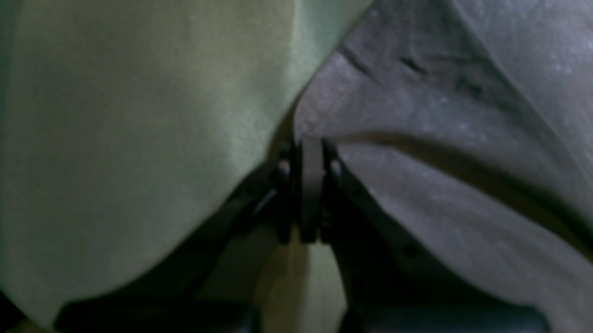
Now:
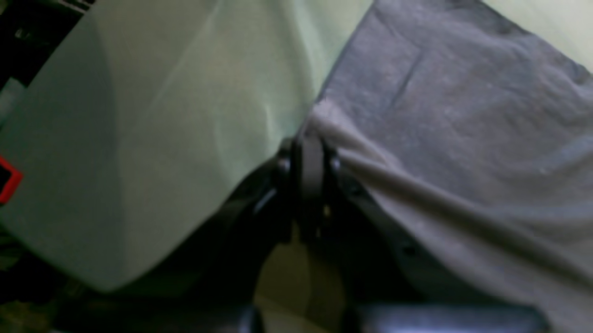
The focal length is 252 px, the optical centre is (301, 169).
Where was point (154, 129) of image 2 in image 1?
out of view
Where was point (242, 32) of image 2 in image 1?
out of view
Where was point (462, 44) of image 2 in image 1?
out of view
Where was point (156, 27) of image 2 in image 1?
out of view
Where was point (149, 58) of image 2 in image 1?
out of view
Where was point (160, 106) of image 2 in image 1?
out of view
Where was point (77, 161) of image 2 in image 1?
out of view
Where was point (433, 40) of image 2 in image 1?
out of view
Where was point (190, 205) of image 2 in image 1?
[128, 140]
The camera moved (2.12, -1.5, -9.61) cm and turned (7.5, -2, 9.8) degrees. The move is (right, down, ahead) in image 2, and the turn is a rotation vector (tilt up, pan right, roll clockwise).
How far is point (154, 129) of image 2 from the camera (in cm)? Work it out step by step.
In image 1: out of view, so can't triangulate
Depth by eye ≈ 21.7 cm
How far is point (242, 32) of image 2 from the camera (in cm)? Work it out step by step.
In image 1: out of view, so can't triangulate
Depth by eye ≈ 24.5 cm
